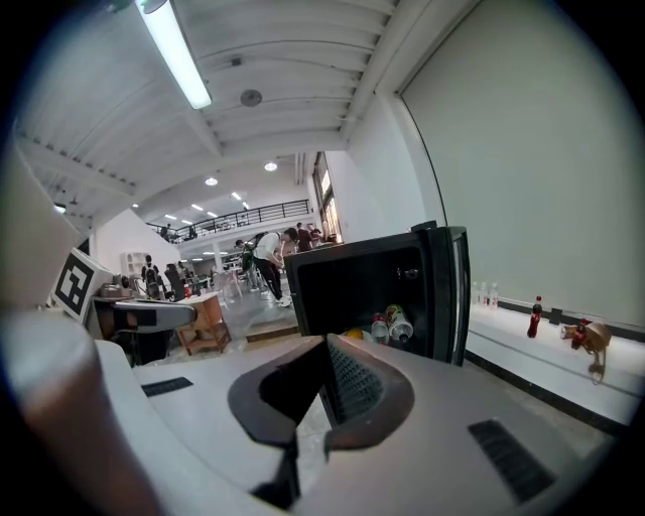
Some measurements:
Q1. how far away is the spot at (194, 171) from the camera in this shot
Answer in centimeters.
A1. 178.1 centimeters

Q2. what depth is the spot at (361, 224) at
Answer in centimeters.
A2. 250.7 centimeters

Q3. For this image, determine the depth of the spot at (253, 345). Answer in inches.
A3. 77.2 inches

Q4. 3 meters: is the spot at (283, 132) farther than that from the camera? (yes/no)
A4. no

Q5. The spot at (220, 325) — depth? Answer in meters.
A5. 1.980 meters

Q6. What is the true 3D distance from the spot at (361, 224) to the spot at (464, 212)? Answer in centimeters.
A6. 161.8 centimeters

